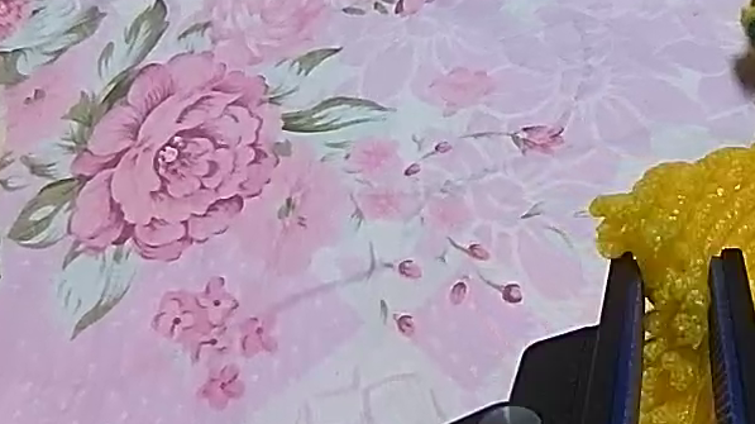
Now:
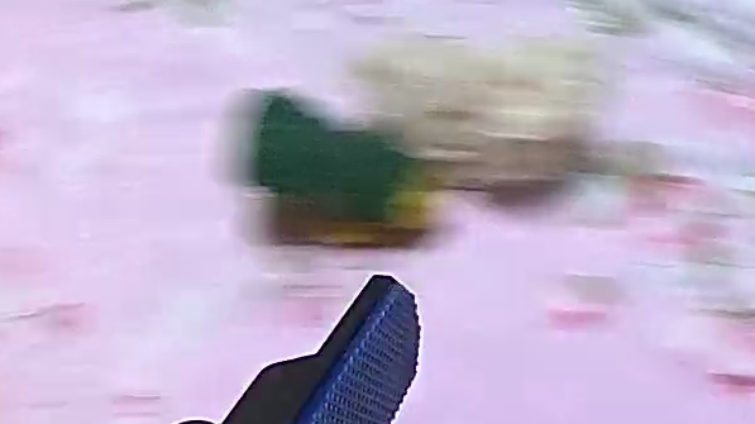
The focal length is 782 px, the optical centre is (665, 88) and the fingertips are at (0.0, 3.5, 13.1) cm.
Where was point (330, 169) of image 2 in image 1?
out of view
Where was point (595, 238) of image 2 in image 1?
out of view
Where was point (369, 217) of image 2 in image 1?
out of view
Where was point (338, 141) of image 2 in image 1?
out of view
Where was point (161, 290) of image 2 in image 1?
[645, 122]
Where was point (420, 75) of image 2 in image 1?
out of view
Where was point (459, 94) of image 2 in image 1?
out of view
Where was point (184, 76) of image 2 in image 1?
out of view
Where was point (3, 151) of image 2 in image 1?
out of view
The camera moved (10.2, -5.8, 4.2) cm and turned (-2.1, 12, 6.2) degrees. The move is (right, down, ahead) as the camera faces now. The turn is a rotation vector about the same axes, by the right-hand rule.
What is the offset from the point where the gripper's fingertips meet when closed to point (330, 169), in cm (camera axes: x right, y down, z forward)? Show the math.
Match in image 1: out of view, so can't triangulate
Estimated depth ≈ 21.6 cm
Right of the camera ≈ -9.9 cm
Down from the camera ≈ 2.4 cm
From the fingertips = (right, down, depth) − fingertips = (-9.9, 2.4, 21.6) − (0.0, 3.5, 13.1) = (-9.9, -1.1, 8.5) cm
Would closing now pinch that exact spot? no
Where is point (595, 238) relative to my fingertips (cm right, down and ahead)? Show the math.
Match in image 1: out of view, so can't triangulate
Estimated depth ≈ 25.5 cm
Right of the camera = (x − centre x) × depth ÷ focal length = (595 − 665) × 25.5 ÷ 782 = -2.3 cm
Down from the camera = (y − centre y) × depth ÷ focal length = (238 − 88) × 25.5 ÷ 782 = 4.9 cm
From the fingertips = (right, down, depth) − fingertips = (-2.3, 4.9, 25.5) − (0.0, 3.5, 13.1) = (-2.3, 1.4, 12.4) cm
Would closing now pinch that exact spot? no
